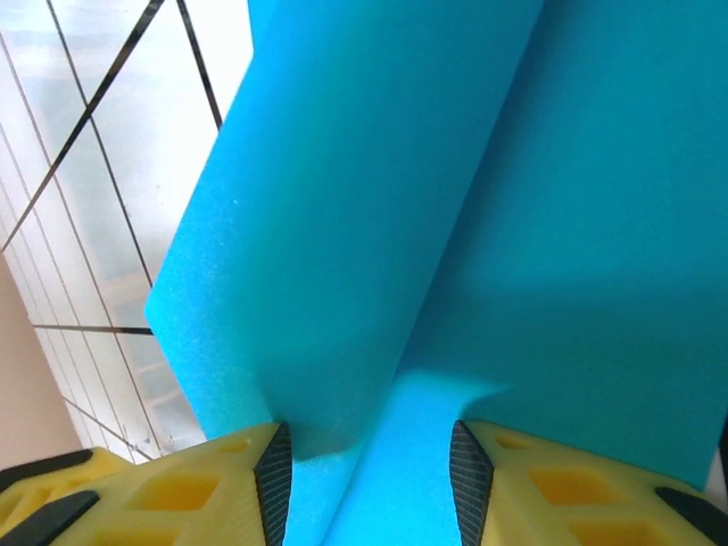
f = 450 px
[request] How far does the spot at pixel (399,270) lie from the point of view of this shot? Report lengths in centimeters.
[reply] 8.0 cm
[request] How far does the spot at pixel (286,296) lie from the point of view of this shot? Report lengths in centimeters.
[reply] 8.1 cm
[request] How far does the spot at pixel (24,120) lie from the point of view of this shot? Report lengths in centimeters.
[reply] 27.0 cm
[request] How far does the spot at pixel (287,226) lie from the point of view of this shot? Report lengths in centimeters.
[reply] 7.6 cm
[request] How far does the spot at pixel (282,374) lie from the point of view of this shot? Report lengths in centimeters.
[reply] 8.8 cm
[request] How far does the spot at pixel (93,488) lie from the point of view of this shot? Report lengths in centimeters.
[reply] 6.5 cm
